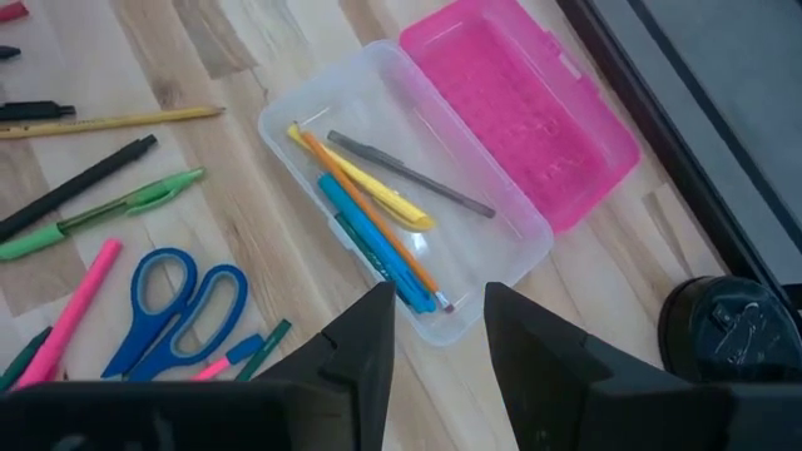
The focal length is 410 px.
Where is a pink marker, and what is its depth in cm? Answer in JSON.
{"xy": [75, 307], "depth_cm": 26.1}
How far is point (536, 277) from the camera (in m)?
0.349
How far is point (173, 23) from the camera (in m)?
0.331
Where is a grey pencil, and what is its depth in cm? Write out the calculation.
Position in the image: (407, 174)
Edge pixels: (329, 134), (495, 213)
Size in the image = √((495 - 329)² + (213 - 134)²) = 184 px
Real size ≈ 15.2 cm
Depth = focal length · real size / size in the image = 410 · 15.2 / 184 = 33.9 cm
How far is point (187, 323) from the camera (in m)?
0.273
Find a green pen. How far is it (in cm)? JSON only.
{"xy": [108, 209], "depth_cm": 28.1}
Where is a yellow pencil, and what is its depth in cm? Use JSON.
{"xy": [119, 122], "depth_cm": 29.8}
